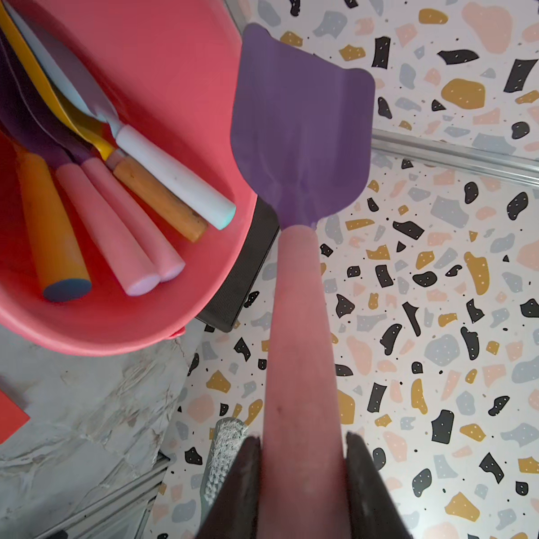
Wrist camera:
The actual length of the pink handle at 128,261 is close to 11 cm.
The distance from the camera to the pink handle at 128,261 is 21 cm.
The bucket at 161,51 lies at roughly 21 cm from the camera.
